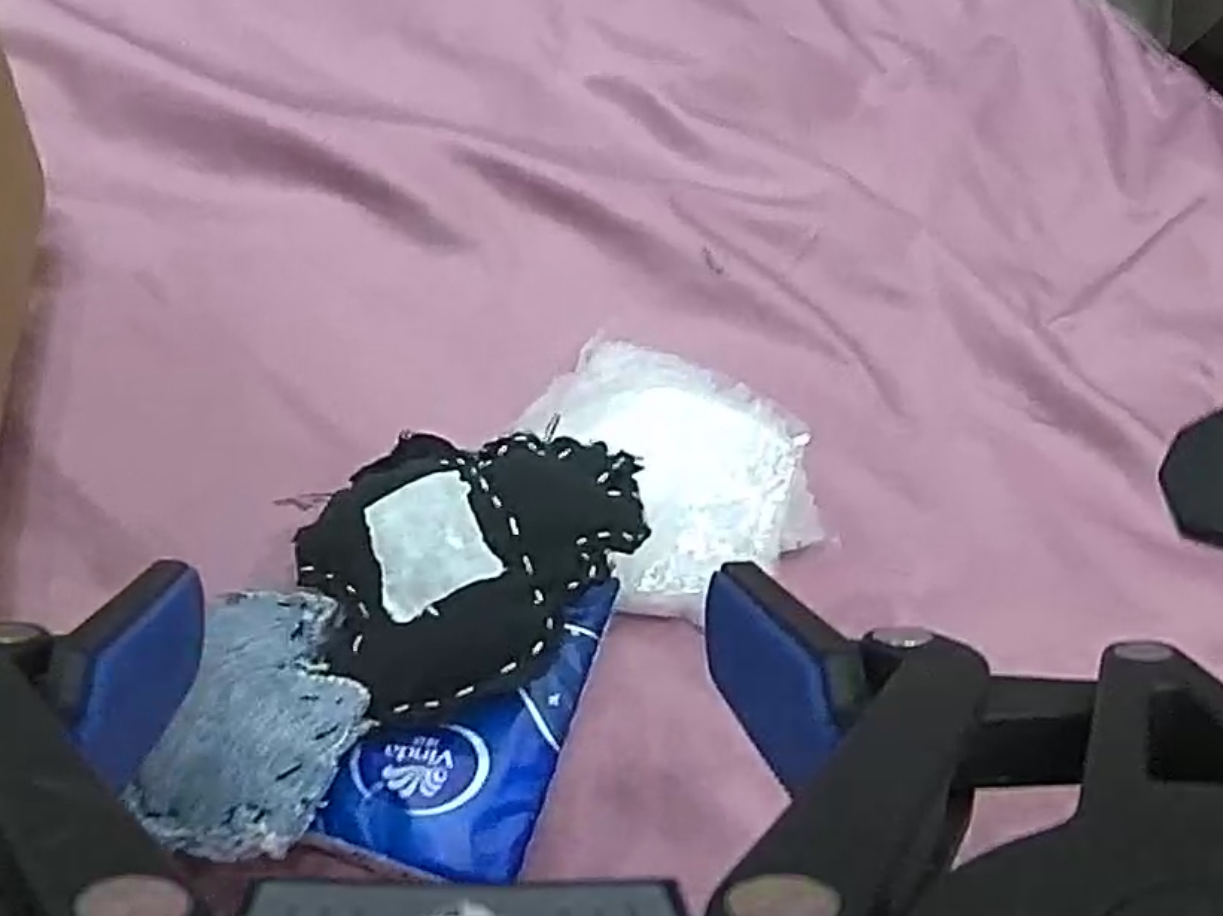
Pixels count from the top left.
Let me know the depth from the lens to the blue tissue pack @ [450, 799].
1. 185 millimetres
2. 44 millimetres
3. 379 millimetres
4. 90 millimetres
1. 185 millimetres
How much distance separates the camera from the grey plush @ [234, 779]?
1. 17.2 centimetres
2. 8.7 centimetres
1. 17.2 centimetres
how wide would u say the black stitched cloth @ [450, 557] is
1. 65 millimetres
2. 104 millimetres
1. 65 millimetres
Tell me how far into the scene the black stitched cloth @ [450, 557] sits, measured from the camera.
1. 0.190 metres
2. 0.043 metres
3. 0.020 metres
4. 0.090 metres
1. 0.190 metres
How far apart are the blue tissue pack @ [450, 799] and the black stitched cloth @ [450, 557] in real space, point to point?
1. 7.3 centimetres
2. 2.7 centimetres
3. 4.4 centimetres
3. 4.4 centimetres
